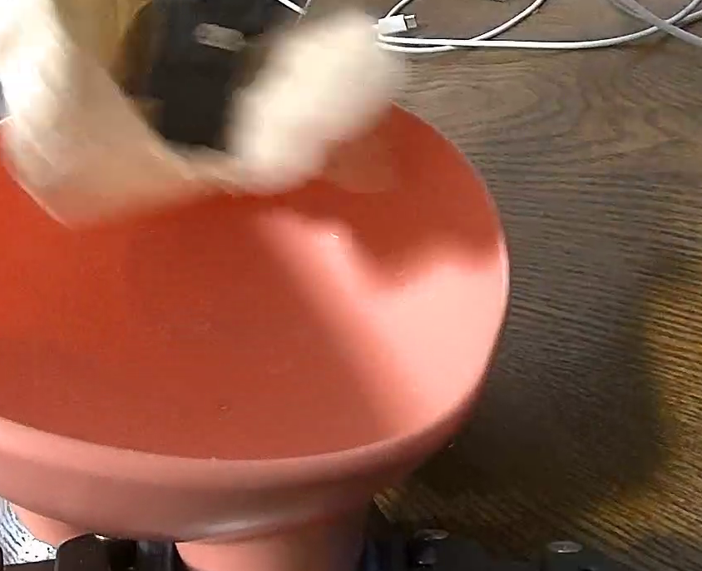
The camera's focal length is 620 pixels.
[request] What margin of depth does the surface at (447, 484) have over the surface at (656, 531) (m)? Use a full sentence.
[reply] The extra depth of the surface at (447, 484) over the surface at (656, 531) is 0.033 m.
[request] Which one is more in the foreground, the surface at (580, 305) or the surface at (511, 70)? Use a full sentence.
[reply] Comparing the surface at (580, 305) with the surface at (511, 70), the nearer to the camera is the surface at (580, 305).
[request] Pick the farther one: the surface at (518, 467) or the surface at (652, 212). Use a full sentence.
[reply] Depth comparison of the surface at (518, 467) and the surface at (652, 212): the farther is the surface at (652, 212).
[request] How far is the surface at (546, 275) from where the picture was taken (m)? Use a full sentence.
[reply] Seen from the camera, the surface at (546, 275) lies at a depth of 0.191 m.
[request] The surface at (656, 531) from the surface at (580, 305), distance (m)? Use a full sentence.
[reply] The distance of the surface at (656, 531) from the surface at (580, 305) is about 0.073 m.
